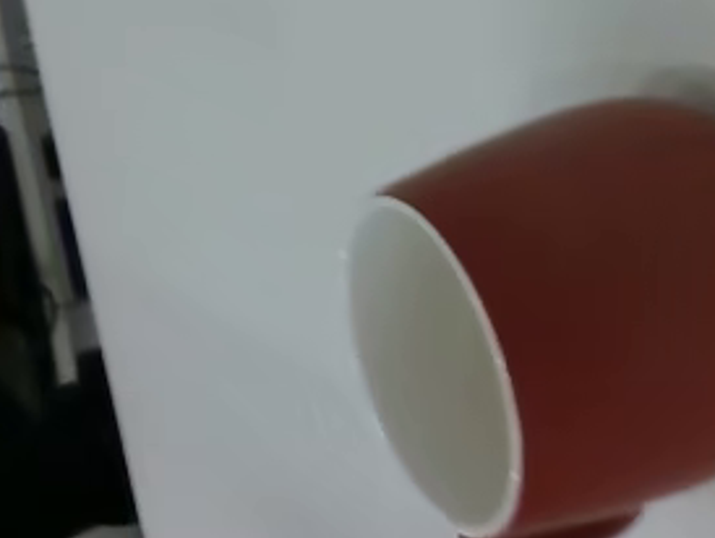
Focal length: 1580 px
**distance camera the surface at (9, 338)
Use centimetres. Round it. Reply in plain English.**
The range from the camera to the surface at (9, 338) is 152 centimetres.

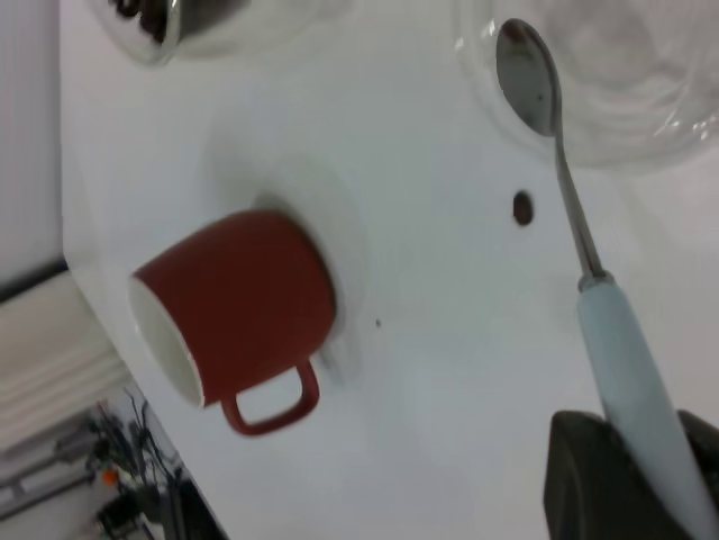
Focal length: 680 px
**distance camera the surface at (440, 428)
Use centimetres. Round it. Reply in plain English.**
The range from the camera to the surface at (440, 428) is 36 centimetres.

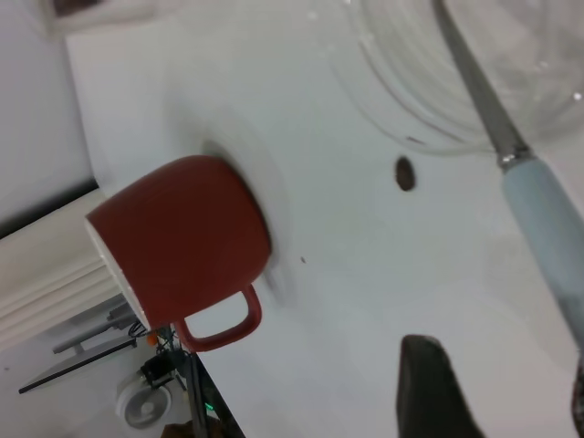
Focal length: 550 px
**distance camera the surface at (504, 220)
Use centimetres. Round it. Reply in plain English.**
The range from the camera to the surface at (504, 220) is 17 centimetres.

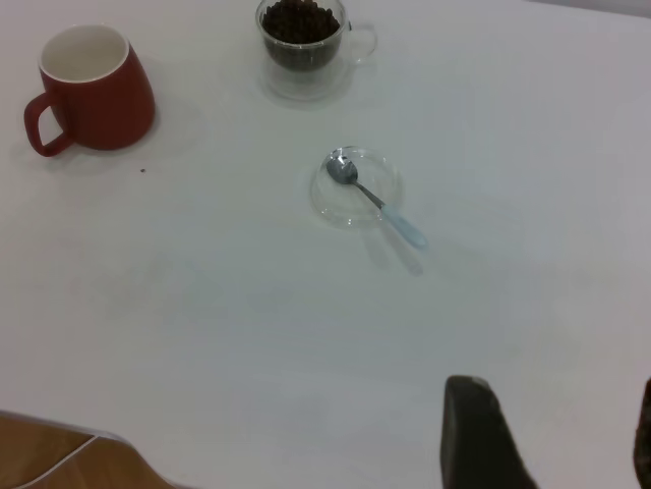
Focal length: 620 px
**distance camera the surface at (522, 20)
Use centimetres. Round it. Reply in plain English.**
The range from the camera to the surface at (522, 20) is 69 centimetres.

